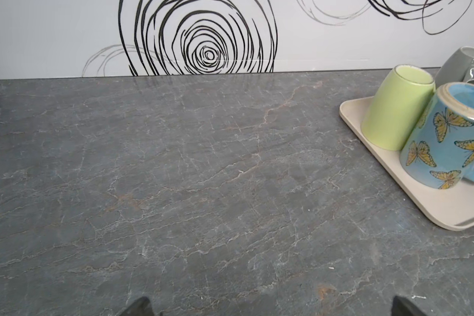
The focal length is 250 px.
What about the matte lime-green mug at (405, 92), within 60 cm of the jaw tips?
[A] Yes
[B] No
A
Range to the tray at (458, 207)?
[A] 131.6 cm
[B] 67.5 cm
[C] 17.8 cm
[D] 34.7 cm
D
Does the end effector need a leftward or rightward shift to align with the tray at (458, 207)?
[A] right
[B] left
A
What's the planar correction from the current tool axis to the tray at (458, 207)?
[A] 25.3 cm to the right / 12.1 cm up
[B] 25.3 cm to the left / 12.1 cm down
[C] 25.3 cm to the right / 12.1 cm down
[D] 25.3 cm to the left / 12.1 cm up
C
